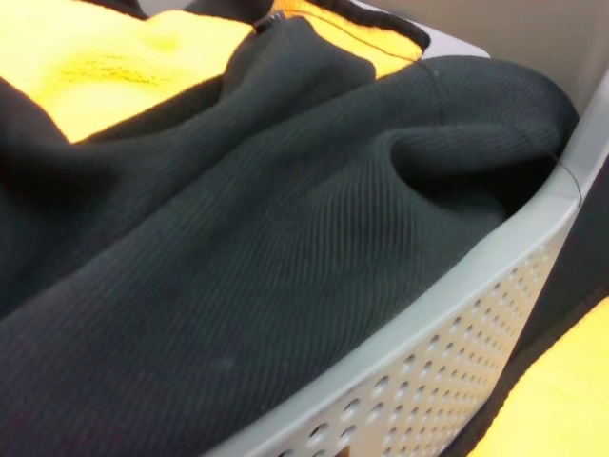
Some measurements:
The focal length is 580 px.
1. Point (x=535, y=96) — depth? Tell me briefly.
About 5.9 inches from the camera.
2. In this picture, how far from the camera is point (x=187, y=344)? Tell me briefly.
Around 3.5 inches.
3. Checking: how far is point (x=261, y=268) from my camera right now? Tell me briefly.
Its depth is about 3.9 inches.
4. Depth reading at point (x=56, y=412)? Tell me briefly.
I'd say 3.0 inches.
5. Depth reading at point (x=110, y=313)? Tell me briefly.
It's roughly 3.4 inches from the lens.
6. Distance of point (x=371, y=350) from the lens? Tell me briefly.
About 3.9 inches from the camera.
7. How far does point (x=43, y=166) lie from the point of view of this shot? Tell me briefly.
4.1 inches, roughly.
